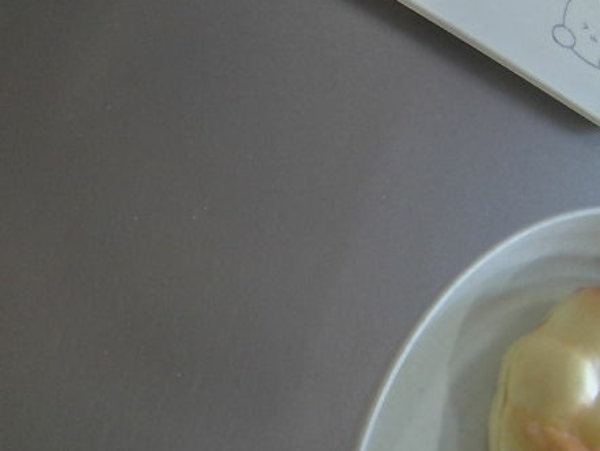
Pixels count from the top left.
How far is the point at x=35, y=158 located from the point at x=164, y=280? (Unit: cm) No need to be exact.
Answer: 8
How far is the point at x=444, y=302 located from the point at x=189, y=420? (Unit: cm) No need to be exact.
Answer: 16
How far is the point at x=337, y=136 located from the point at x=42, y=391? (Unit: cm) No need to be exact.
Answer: 18
